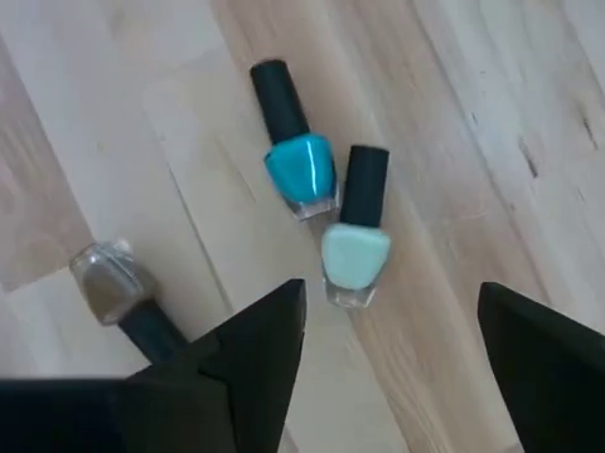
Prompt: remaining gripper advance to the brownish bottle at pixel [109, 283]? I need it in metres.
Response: 0.049 metres

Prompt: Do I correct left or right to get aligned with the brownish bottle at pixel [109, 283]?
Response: left

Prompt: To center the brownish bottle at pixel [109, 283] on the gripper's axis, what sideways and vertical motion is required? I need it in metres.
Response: 0.108 metres to the left, 0.022 metres down

